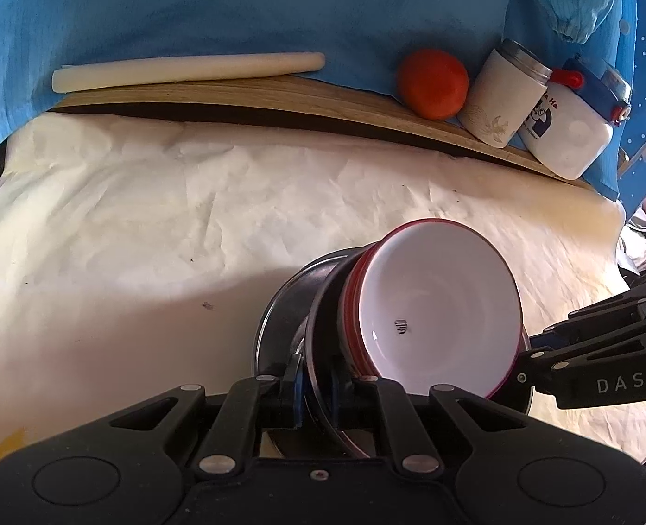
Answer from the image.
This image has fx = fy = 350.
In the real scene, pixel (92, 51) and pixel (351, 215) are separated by two hundred sixty millimetres, point to point.
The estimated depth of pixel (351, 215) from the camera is two hundred eighty-three millimetres.
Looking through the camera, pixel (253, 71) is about two hundred fifty millimetres away.
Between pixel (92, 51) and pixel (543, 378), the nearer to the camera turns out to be pixel (543, 378).
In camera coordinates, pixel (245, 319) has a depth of two hundred millimetres.
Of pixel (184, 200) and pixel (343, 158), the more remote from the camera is pixel (343, 158).
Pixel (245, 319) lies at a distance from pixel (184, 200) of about one hundred eight millimetres.
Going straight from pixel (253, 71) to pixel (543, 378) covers two hundred eighty-seven millimetres.
